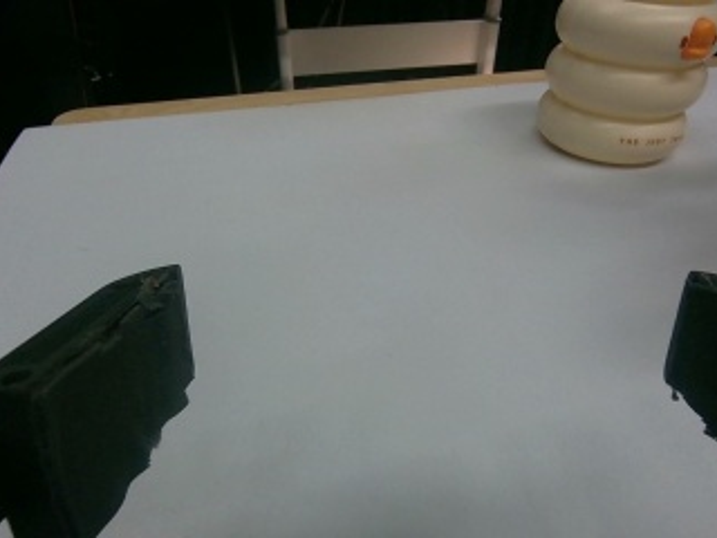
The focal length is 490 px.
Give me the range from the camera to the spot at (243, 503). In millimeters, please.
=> 151 millimeters.
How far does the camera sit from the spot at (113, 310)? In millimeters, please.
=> I'd say 71 millimeters.
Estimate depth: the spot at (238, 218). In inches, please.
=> That's 10.9 inches.
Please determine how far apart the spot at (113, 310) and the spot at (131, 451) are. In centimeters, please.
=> 2.0 centimeters or so.
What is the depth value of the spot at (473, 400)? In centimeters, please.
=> I'd estimate 17.8 centimeters.
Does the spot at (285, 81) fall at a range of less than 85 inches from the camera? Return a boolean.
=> True
